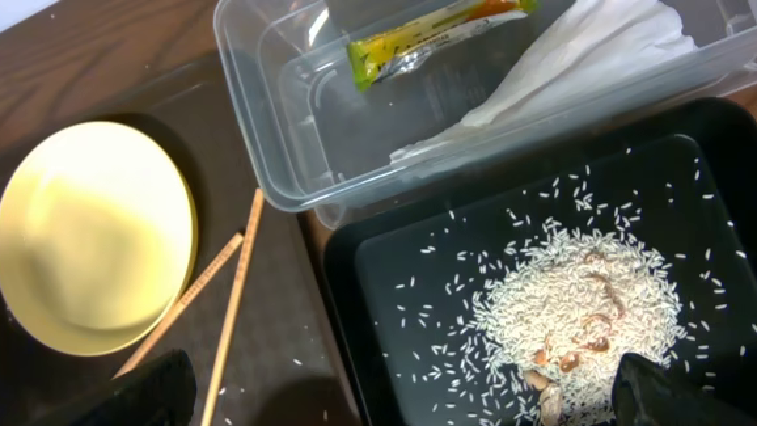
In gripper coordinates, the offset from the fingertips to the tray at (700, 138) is twenty centimetres to the right, one centimetre up and twenty-one centimetres forward.
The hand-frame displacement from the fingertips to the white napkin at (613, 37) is fourteen centimetres to the right, seven centimetres up and twenty-three centimetres forward.
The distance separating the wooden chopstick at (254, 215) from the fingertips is twenty-seven centimetres.
